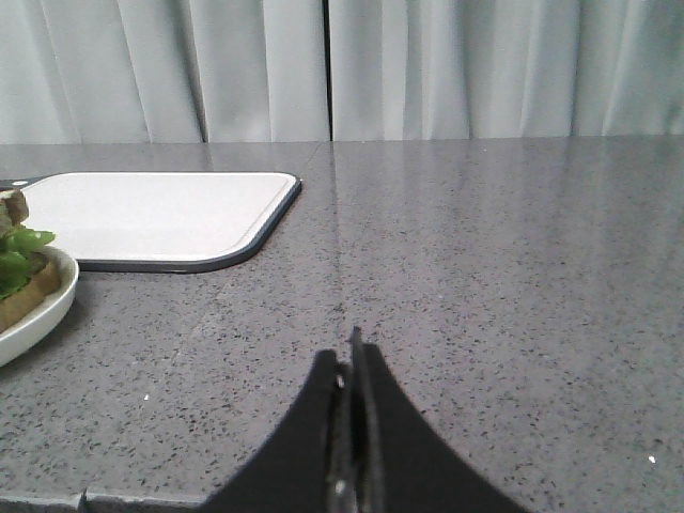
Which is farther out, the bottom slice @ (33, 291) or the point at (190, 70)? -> The point at (190, 70), I'd say.
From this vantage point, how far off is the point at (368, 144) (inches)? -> It's 29.6 in away.
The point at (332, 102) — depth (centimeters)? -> The point at (332, 102) sits about 76.2 cm away.
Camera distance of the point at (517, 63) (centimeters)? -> 70.7 cm, roughly.
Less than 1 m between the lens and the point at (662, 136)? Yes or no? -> yes
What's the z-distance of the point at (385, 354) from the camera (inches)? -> Close to 11.2 in.
